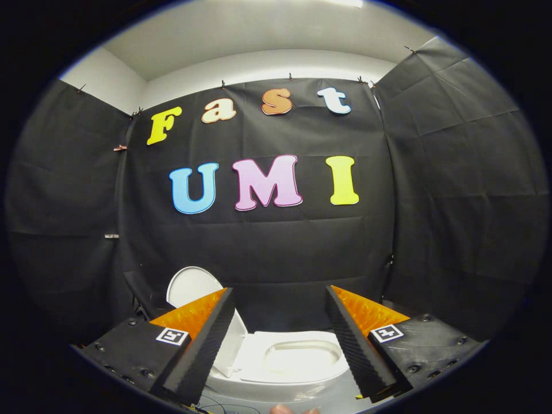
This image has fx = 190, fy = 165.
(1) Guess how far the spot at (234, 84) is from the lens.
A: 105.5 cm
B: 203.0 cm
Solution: A: 105.5 cm
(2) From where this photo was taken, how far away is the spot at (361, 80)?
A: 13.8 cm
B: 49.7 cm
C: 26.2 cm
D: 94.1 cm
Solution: D: 94.1 cm
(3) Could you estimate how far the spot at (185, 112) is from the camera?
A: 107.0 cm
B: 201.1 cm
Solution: A: 107.0 cm
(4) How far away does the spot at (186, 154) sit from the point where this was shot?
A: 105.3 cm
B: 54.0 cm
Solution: A: 105.3 cm
